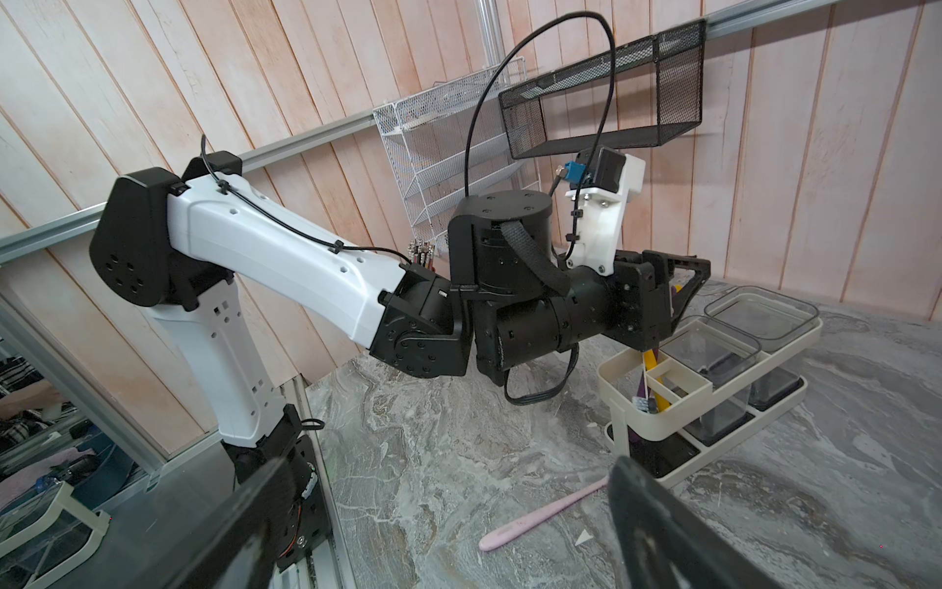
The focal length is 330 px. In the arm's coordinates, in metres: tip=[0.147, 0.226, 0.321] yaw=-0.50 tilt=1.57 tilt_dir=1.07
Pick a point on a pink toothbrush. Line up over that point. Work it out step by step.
Pink toothbrush: at (535, 518)
Spot straight below the gripper: below the picture
Error right in the picture ≈ -0.005 m
Error up in the picture ≈ 0.164 m
Picture right, in the arm's axes = (cos(yaw), sin(yaw)) = (cos(-0.50), sin(-0.50)) = (0.878, -0.479)
Picture up, in the arm's axes = (-sin(yaw), cos(yaw)) = (0.479, 0.878)
Move = error right × picture right + error up × picture up = -0.005 × (0.878, -0.479) + 0.164 × (0.479, 0.878) = (0.074, 0.146) m
Target = tip + move = (0.147, 0.226) + (0.074, 0.146) = (0.221, 0.372) m
Length of the move = √(0.074² + 0.146²) = 0.164 m
Already lined up (within 0.02 m)? 0.164 ≥ 0.02, so no
